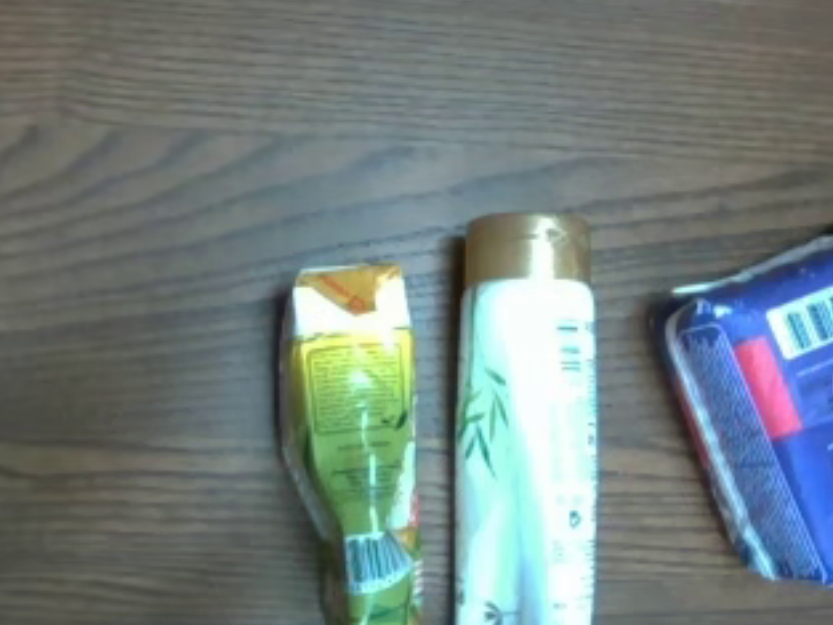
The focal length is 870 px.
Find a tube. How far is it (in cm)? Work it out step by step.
Position in the image: (528, 309)
Endpoints: (456, 500), (594, 500)
Apparent size = 594 − 456 = 138 px
Real size ≈ 5.2 cm
Depth = focal length × real size / apparent size = 870 × 5.2 / 138 = 32.8 cm
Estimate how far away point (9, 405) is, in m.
0.326
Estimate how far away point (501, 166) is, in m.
0.361
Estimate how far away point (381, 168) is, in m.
0.353
